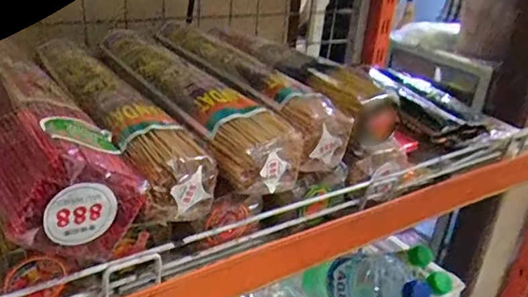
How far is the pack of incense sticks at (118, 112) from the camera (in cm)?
40.7
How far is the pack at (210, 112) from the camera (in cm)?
43.3
